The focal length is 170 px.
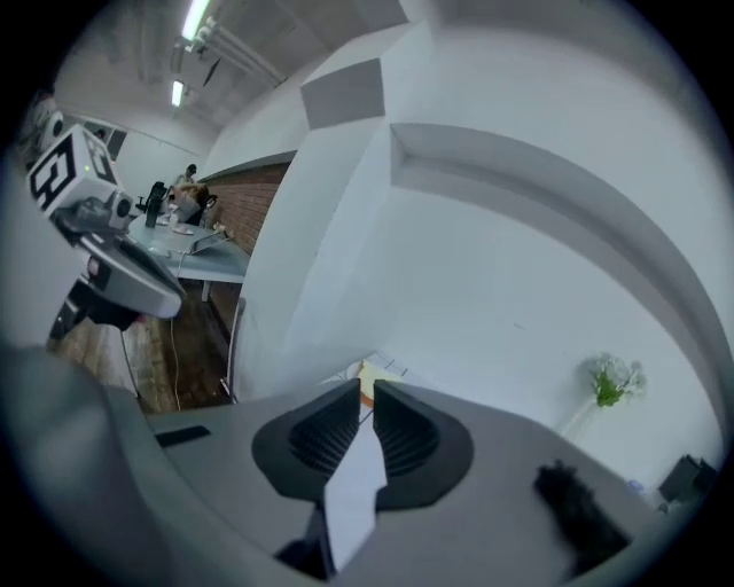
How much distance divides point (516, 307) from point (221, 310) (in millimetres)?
1696

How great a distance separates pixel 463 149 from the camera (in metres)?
0.36

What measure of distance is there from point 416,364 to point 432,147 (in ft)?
2.19

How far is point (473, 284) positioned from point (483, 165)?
14.04 inches

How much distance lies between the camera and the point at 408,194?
0.52 metres

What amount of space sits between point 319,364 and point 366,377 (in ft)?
1.28

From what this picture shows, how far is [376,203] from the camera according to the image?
539 mm

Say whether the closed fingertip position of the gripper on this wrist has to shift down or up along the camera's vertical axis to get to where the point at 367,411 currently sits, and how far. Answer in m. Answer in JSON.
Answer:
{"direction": "down", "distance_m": 0.164}

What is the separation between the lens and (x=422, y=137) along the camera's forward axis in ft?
1.29

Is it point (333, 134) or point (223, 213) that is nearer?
point (333, 134)

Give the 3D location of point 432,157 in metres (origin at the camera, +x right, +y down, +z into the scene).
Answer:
(0.210, -0.442, 0.461)

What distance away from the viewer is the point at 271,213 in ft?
1.90

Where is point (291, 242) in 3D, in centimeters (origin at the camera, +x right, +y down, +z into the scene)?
(-23.9, -15.7, 50.3)

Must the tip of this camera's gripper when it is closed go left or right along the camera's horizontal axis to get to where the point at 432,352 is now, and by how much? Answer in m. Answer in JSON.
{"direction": "right", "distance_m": 0.195}

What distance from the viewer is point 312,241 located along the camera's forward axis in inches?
18.16

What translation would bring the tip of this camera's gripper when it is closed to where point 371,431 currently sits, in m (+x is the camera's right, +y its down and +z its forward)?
(0.011, 0.174, 0.132)

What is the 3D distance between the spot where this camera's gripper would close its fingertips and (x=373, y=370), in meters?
0.33

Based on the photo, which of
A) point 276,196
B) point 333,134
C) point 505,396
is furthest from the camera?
point 276,196

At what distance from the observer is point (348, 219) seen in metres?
0.48

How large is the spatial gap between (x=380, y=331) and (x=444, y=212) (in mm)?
425

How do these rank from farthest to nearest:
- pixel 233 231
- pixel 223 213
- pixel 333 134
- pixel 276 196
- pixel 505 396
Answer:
pixel 223 213
pixel 233 231
pixel 276 196
pixel 333 134
pixel 505 396

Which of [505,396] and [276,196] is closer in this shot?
[505,396]

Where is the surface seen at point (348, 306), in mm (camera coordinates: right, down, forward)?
(-74, 50, 620)

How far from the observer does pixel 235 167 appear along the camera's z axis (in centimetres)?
107.8

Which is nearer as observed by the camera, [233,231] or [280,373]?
[280,373]

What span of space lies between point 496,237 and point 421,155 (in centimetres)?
36.3

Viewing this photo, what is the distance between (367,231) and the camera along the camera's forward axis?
577 millimetres
